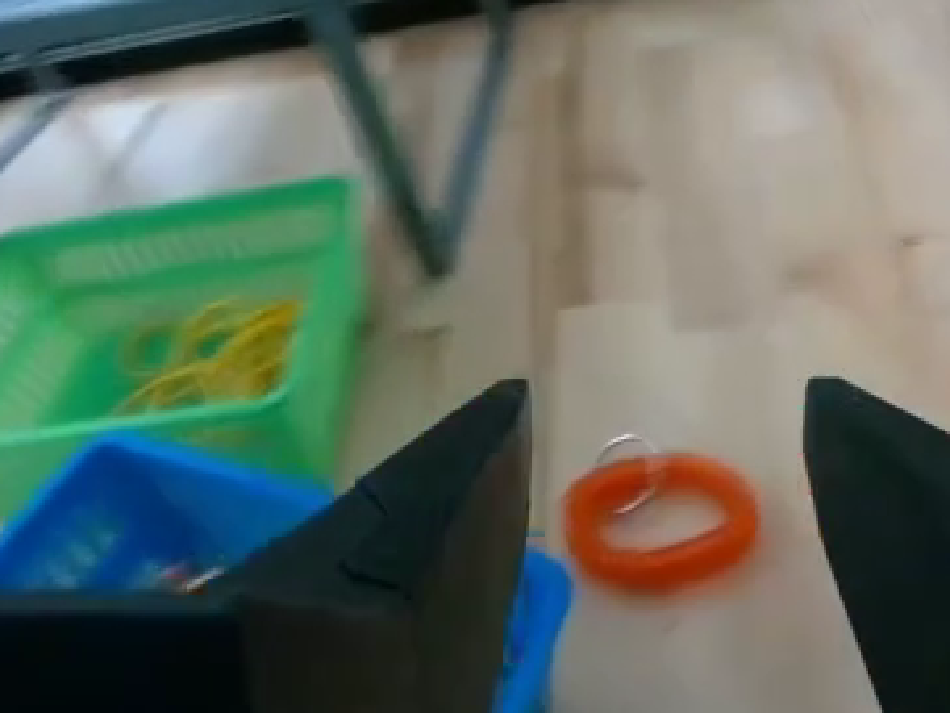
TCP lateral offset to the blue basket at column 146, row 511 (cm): 13.9 left
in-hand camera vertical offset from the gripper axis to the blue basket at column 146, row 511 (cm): 9.5 down
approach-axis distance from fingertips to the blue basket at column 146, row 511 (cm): 10.7
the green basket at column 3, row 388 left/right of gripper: left
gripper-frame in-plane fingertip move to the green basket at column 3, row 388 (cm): 23.2 left, 9.7 down
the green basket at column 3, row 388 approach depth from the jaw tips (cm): 18.3
